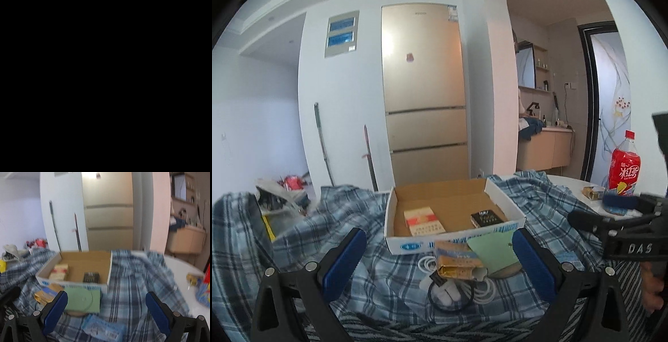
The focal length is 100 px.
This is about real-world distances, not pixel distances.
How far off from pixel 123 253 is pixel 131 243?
0.709 meters

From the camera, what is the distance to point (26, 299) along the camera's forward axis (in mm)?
232

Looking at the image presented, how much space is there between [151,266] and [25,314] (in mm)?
400

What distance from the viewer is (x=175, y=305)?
6.96 inches

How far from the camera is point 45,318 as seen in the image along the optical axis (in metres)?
0.059

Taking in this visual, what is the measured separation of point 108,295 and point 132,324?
106 mm

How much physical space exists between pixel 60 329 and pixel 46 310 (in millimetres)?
159

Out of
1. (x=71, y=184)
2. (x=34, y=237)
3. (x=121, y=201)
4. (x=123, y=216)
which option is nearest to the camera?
(x=121, y=201)

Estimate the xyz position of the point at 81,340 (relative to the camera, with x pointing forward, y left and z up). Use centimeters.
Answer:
(15.1, 4.9, -16.6)

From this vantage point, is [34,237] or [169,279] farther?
[34,237]

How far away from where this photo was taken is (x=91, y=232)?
3.670ft

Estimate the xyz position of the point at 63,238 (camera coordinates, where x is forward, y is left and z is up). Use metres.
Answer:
(1.706, 0.738, 0.342)

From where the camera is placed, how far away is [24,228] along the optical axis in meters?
2.226

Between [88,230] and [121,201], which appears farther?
[88,230]

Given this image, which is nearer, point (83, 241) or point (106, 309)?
point (106, 309)

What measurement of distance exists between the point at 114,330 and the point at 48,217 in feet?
6.281

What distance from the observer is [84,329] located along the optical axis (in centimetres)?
15.9

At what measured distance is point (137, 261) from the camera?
1.166ft

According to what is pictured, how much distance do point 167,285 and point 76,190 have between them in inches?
65.88

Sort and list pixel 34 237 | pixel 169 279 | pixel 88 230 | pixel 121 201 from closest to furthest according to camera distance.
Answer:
pixel 169 279 → pixel 121 201 → pixel 88 230 → pixel 34 237

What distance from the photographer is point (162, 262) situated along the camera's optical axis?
0.367 meters

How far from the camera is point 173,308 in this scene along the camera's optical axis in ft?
0.562

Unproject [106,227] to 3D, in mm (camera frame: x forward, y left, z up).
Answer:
(1082, -18, 321)
